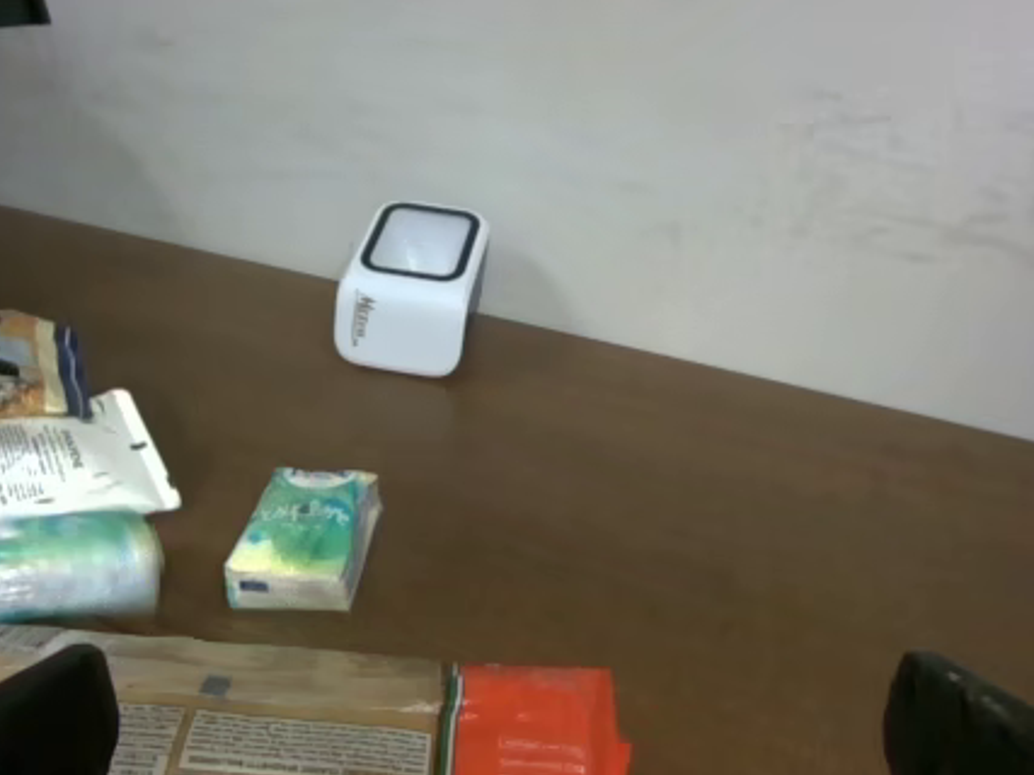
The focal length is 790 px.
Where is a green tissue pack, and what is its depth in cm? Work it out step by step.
Position in the image: (301, 548)
Endpoints: (241, 537), (370, 542)
Size in the image = sqrt((370 - 241)^2 + (542 - 537)^2) = 129 px
Physical size: about 5.6 cm
Depth = focal length * physical size / size in the image = 790 * 5.6 / 129 = 34.3 cm
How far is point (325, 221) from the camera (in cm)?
68.2
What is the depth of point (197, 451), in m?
0.445
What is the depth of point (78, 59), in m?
0.692
